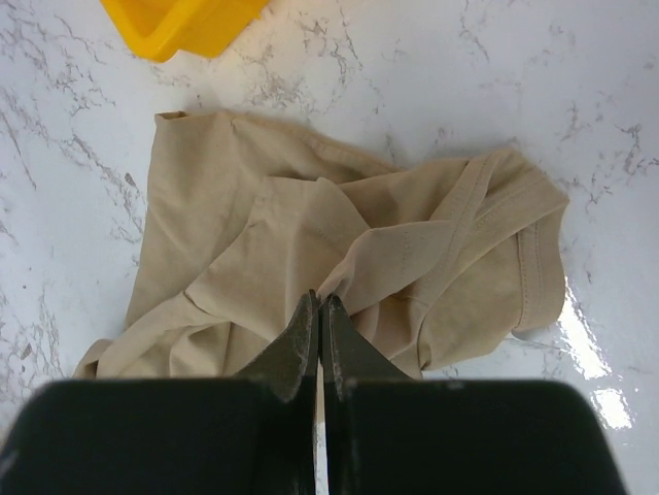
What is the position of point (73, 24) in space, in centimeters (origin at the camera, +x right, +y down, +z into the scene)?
(-20.9, -18.4, 32.8)

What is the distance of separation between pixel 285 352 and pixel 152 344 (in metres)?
0.247

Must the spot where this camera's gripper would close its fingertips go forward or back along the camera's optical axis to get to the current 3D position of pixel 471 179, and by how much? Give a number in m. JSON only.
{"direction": "forward", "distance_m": 0.051}

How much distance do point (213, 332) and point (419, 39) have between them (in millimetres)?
233

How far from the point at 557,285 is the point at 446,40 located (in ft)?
0.484

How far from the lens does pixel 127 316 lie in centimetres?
33.9

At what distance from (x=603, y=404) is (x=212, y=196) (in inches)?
10.87

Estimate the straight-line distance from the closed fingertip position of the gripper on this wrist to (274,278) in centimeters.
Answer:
11.4

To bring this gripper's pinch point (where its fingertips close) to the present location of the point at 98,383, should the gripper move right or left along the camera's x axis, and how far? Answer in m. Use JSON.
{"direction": "left", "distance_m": 0.018}

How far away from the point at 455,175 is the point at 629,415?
163mm

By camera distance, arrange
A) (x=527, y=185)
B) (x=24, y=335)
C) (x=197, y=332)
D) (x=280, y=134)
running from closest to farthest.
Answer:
1. (x=527, y=185)
2. (x=280, y=134)
3. (x=197, y=332)
4. (x=24, y=335)

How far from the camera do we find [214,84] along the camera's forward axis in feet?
0.938

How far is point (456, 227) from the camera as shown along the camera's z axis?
19.5 centimetres

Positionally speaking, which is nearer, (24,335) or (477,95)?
(477,95)

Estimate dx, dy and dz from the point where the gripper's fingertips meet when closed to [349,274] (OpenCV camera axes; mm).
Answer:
(11, -10, 10)

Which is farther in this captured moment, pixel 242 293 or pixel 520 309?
pixel 242 293

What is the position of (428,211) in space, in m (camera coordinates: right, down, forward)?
(0.055, -0.020, 0.220)

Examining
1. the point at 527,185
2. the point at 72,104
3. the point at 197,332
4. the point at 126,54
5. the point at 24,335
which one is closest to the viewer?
the point at 527,185

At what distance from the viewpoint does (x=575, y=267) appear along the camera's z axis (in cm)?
21.9

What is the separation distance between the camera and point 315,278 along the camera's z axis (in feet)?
0.664

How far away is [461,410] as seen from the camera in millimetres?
32

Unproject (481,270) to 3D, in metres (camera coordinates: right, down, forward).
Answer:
(0.084, 0.012, 0.218)

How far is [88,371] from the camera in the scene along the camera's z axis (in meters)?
0.328

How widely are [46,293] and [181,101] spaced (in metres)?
0.242

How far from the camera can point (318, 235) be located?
20.5 centimetres

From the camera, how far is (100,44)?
320 millimetres

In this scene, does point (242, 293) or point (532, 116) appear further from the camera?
point (242, 293)
